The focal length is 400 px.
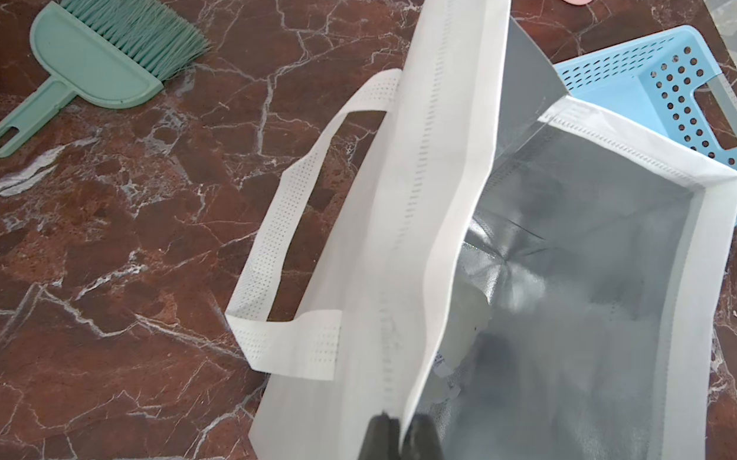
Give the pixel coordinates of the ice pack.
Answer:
(470, 318)

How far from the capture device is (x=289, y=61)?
426 mm

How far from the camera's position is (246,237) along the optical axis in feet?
1.254

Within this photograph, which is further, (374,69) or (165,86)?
(374,69)

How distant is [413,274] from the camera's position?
10.7 cm

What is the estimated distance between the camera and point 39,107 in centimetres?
37.2

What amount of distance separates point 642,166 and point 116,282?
1.345 feet

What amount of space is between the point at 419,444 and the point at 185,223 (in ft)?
1.134

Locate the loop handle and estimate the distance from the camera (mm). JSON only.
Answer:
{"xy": [278, 253], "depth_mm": 383}

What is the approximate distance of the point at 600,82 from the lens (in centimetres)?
47.2

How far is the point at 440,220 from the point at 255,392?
0.307 metres

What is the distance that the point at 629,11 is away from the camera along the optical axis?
528 mm

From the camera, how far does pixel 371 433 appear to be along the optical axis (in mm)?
89

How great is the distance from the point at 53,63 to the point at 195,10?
0.134 metres

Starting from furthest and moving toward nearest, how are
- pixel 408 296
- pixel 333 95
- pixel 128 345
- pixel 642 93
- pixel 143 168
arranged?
1. pixel 642 93
2. pixel 333 95
3. pixel 143 168
4. pixel 128 345
5. pixel 408 296

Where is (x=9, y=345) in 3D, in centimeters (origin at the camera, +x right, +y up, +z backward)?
(-27.8, -8.4, -33.9)

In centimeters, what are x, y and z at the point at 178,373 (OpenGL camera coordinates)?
(-15.6, -11.1, -35.2)

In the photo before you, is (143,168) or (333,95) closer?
(143,168)

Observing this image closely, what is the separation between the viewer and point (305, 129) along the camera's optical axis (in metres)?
0.413
